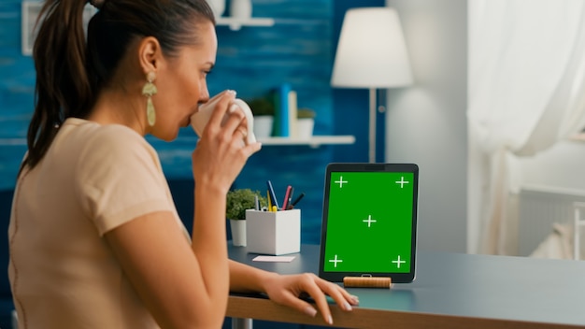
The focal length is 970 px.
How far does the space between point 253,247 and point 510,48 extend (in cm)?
220

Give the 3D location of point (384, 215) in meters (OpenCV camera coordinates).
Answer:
(0.20, 0.11, 2.05)

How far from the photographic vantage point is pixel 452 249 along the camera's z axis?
4648 millimetres

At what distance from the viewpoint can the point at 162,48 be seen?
151cm

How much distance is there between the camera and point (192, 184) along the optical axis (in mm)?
3533

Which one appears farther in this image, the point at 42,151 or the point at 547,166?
the point at 547,166

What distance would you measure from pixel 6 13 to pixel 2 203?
1271 millimetres

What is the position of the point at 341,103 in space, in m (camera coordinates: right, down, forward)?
(0.25, -0.32, 5.02)

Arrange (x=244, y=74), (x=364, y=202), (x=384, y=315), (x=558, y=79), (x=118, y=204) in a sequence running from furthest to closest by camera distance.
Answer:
(x=244, y=74), (x=558, y=79), (x=364, y=202), (x=384, y=315), (x=118, y=204)

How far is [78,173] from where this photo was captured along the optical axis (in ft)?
4.59

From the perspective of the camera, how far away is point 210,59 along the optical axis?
160cm

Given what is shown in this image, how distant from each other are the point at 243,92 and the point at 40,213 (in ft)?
11.1

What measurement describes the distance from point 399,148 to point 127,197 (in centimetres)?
374

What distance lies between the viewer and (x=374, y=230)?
204 cm

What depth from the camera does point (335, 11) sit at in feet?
16.3

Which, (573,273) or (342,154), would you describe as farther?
(342,154)

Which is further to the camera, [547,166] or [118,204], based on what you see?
[547,166]

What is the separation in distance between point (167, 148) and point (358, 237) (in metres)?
2.79

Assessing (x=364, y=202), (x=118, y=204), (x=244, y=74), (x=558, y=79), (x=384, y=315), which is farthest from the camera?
(x=244, y=74)

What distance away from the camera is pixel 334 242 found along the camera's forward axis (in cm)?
203

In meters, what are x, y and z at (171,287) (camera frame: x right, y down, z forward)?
(-0.18, 0.18, 1.40)

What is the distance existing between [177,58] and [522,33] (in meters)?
2.89

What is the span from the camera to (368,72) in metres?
4.55
